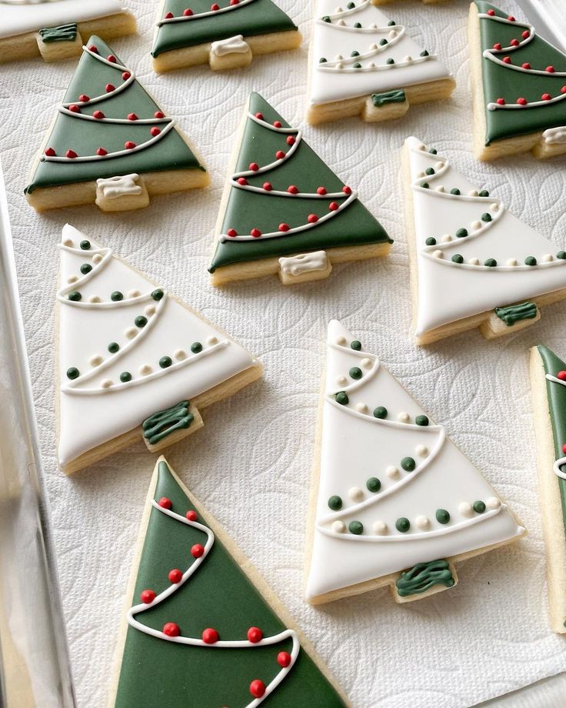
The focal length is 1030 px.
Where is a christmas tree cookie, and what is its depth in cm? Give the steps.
Location: (390, 489)
Endpoints: (334, 320), (427, 592)
Size in the image = √((427 − 334)² + (592 − 320)²) = 287 px
True size ≈ 9.3 cm
Depth = focal length × true size / size in the image = 1030 × 9.3 / 287 = 33.4 cm
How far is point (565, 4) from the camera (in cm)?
45.9
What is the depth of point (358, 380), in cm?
35.1
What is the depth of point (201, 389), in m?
0.35
